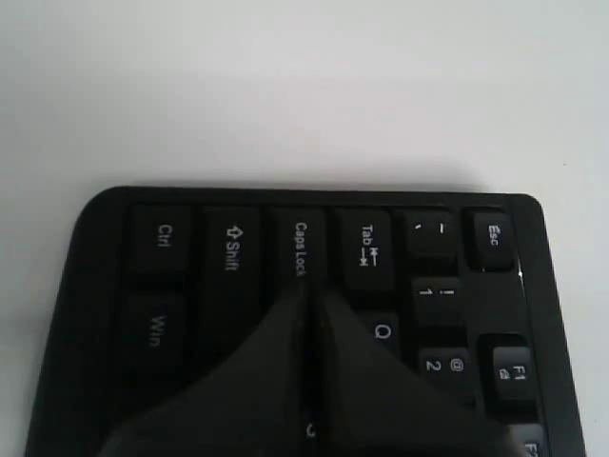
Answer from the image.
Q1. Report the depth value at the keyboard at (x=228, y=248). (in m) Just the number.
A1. 0.129

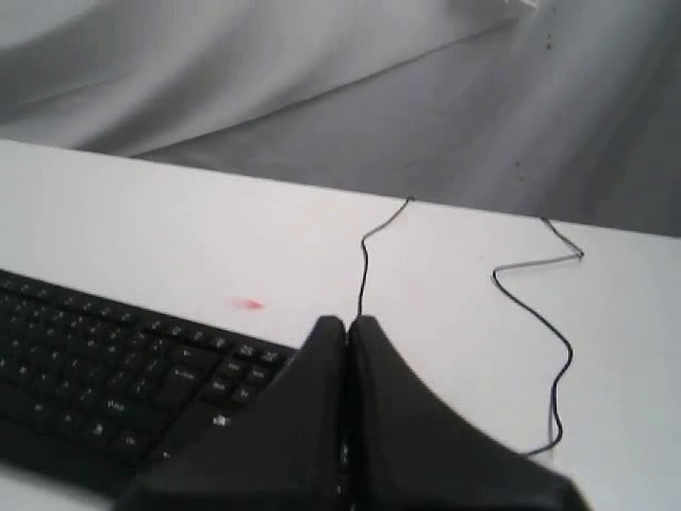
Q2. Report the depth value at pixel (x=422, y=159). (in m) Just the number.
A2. 1.258

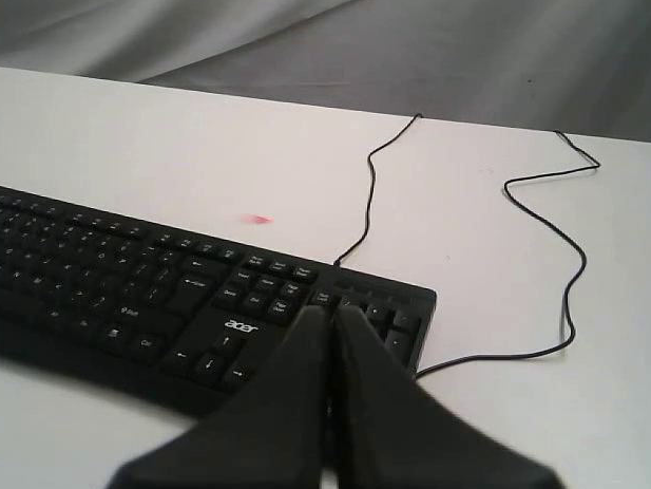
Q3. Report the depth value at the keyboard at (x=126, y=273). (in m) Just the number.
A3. 0.377

